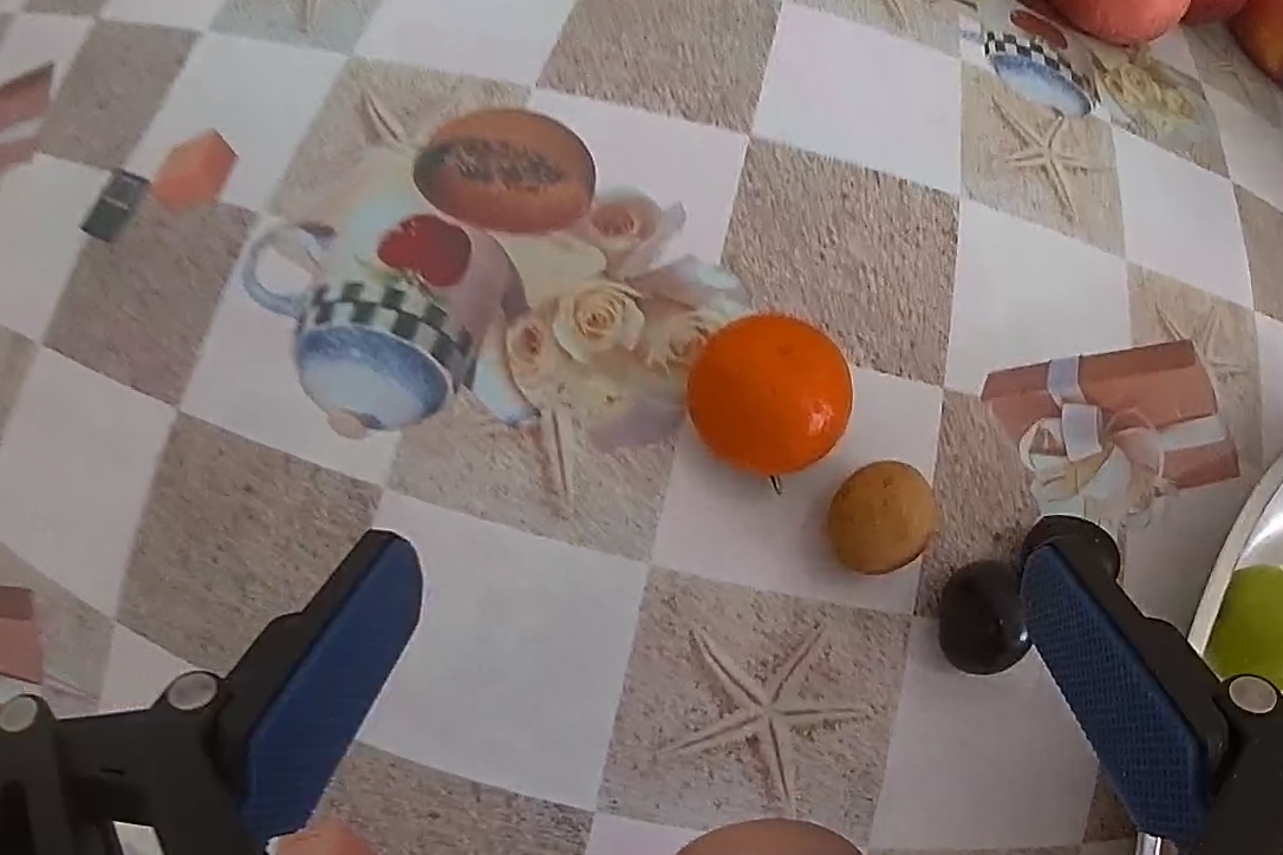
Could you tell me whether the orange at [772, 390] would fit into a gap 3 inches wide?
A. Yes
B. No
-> A
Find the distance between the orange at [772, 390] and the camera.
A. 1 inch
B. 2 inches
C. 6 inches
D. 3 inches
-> C
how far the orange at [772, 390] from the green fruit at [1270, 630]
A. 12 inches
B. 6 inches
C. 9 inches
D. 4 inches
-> B
